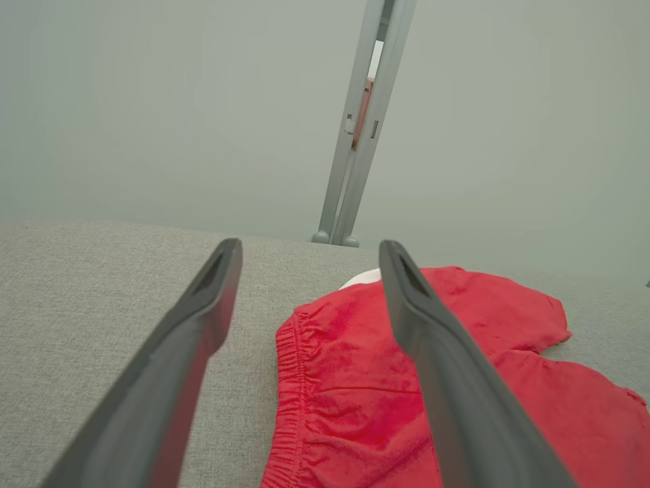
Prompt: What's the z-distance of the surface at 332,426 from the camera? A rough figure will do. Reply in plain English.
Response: The image puts the surface at 332,426 at a depth of 195 millimetres.

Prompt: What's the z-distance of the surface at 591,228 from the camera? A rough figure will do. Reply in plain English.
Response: The image puts the surface at 591,228 at a depth of 887 millimetres.

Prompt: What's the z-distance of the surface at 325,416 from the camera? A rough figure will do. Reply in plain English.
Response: The image puts the surface at 325,416 at a depth of 200 millimetres.

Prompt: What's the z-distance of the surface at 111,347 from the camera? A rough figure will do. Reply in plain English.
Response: The image puts the surface at 111,347 at a depth of 241 millimetres.

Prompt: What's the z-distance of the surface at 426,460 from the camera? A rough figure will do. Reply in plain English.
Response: The image puts the surface at 426,460 at a depth of 192 millimetres.

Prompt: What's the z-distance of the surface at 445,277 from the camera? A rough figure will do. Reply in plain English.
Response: The image puts the surface at 445,277 at a depth of 366 millimetres.

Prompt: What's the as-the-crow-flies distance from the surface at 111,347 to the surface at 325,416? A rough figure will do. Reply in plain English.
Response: The surface at 111,347 and the surface at 325,416 are 164 millimetres apart.

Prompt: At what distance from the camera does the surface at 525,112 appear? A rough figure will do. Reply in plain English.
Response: The surface at 525,112 lies at roughly 709 millimetres from the camera.

